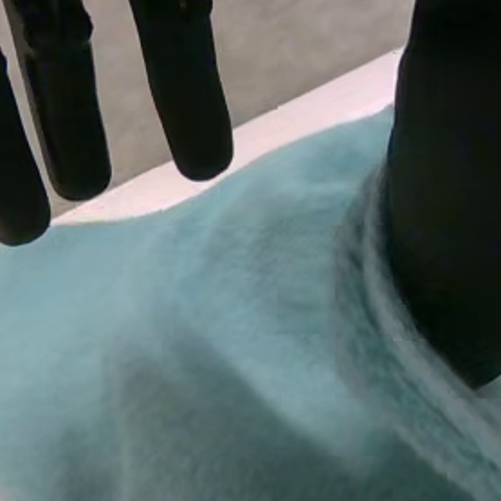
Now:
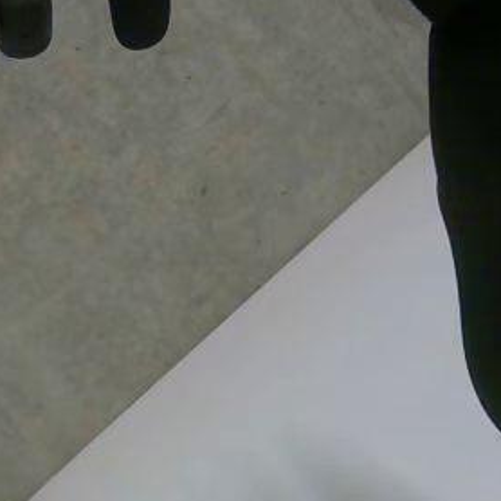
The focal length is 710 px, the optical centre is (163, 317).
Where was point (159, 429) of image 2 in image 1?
out of view
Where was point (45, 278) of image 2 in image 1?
out of view
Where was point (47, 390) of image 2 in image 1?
out of view
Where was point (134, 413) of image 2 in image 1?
out of view
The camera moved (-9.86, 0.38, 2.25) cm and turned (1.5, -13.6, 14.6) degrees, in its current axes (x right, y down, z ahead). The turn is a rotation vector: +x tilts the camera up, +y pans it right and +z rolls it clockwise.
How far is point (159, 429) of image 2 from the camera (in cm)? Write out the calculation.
Match in image 1: out of view, so can't triangulate
Estimated depth ≈ 55.7 cm
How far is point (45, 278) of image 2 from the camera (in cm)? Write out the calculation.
Match in image 1: out of view, so can't triangulate
Estimated depth ≈ 62.2 cm
